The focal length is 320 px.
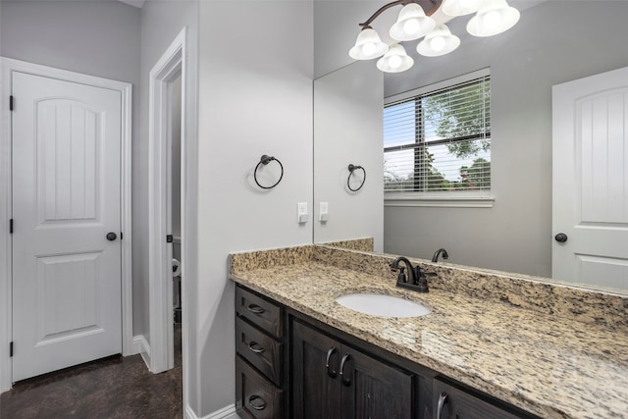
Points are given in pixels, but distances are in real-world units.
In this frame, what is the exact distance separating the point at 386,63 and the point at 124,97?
2.04 metres

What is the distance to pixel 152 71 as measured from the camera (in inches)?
86.4

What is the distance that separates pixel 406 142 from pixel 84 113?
2280 mm

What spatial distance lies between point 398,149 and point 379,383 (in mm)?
1074

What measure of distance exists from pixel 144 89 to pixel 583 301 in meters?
2.84

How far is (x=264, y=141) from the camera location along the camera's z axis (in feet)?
5.84

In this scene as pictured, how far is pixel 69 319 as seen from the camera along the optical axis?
2.28 m

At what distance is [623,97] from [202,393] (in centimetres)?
205

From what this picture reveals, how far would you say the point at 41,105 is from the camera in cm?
215

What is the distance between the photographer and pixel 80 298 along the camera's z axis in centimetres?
233

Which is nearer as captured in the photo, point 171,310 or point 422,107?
point 422,107

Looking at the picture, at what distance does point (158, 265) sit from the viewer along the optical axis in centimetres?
221

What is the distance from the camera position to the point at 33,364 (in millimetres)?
2160

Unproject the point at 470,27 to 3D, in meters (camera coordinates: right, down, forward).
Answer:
(0.64, -0.74, 1.30)

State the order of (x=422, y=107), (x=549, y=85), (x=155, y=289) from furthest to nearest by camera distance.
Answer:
(x=155, y=289) > (x=422, y=107) > (x=549, y=85)

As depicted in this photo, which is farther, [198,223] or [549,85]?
[198,223]

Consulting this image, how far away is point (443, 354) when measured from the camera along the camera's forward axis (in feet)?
2.58

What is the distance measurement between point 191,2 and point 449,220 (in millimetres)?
1659

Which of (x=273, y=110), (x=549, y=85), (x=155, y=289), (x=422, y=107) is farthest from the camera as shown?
(x=155, y=289)

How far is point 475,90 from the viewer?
130 cm

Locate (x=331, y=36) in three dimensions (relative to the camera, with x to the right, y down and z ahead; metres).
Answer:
(0.10, -1.05, 1.92)

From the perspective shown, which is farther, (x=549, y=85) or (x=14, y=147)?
(x=14, y=147)

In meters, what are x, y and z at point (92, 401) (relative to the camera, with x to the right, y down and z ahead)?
(-1.34, 1.17, 1.92)
